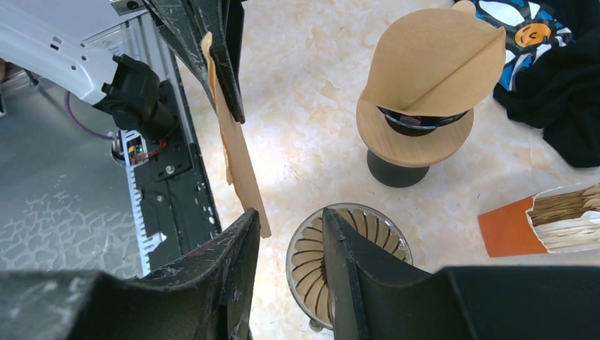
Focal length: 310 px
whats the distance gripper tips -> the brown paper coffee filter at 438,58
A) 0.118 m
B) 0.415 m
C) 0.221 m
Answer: C)
